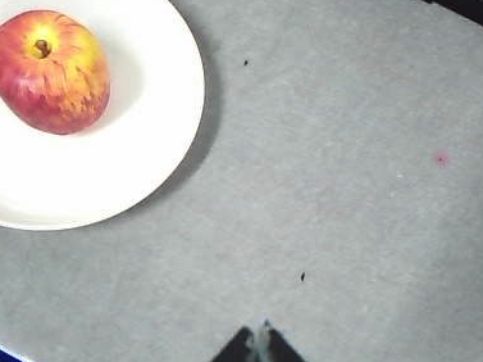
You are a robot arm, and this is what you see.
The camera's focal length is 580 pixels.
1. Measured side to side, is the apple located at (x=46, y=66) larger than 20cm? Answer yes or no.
No.
